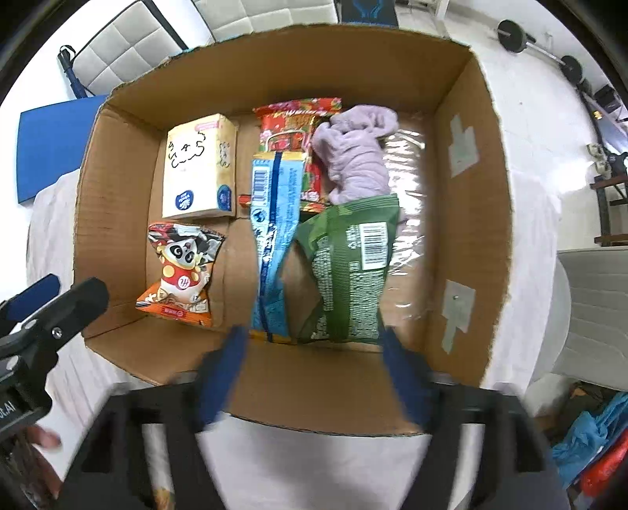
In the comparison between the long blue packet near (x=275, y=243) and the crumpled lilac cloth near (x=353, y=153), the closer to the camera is the crumpled lilac cloth.
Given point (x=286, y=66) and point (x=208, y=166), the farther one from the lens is point (x=208, y=166).
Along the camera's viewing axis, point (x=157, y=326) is 216 mm out.
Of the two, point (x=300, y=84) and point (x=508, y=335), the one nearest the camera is point (x=300, y=84).
